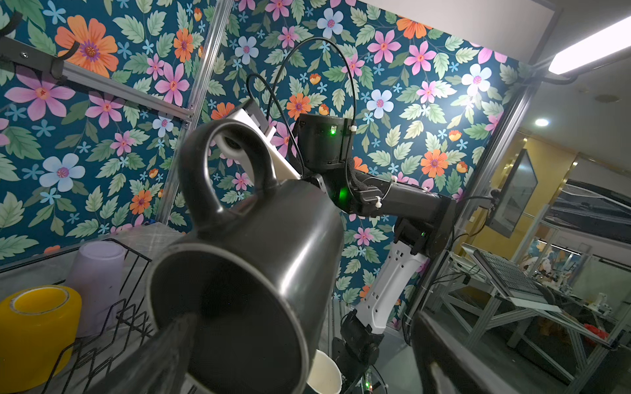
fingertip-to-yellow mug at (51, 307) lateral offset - left by 33.0 cm
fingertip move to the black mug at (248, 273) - left by 1.9 cm, then up by 3.1 cm, then back by 0.2 cm
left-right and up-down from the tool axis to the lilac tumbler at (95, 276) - left by 33.3 cm, then down by 17.7 cm
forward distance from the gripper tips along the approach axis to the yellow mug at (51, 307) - 14.2 cm
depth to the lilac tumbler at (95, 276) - 35.6 cm
